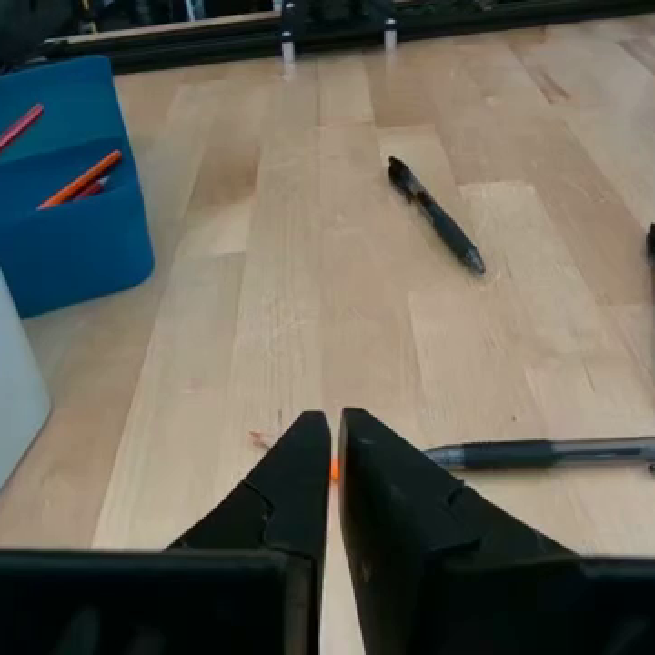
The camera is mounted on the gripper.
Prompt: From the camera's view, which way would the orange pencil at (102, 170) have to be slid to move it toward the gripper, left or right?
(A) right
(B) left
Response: (A) right

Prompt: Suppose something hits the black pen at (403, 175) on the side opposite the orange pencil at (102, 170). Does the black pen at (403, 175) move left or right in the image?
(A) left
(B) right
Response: (A) left

